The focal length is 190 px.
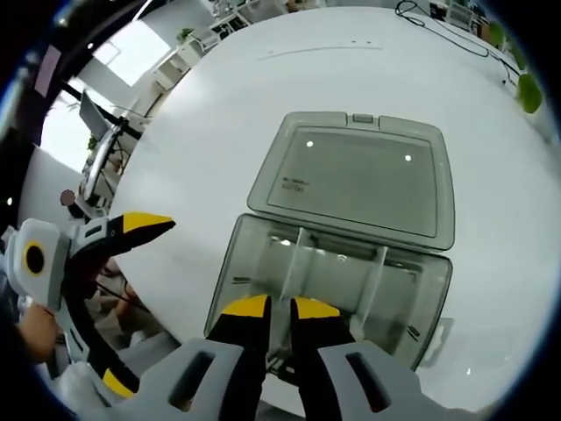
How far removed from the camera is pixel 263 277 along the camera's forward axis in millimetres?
167

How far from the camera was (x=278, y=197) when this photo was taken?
15.4cm

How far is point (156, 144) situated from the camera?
15.09 inches

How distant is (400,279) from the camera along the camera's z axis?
0.399ft

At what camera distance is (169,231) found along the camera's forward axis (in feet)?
0.811

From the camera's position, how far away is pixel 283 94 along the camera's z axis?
24.2 cm

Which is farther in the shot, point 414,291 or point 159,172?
point 159,172

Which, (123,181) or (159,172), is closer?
(159,172)

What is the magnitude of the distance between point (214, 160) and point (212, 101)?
0.189 metres

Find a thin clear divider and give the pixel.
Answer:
(297, 262)

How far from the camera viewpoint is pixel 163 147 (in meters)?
0.352

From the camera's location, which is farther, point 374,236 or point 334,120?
point 334,120

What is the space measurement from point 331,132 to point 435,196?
0.362 feet

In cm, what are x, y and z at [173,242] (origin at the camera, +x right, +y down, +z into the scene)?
(-15.7, 4.0, 23.7)

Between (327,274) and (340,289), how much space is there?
0.68 inches

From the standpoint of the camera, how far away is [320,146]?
0.160m

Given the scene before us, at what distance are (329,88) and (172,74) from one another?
4676mm

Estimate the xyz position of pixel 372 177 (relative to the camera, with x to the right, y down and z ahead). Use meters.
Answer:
(0.073, -0.030, 0.134)
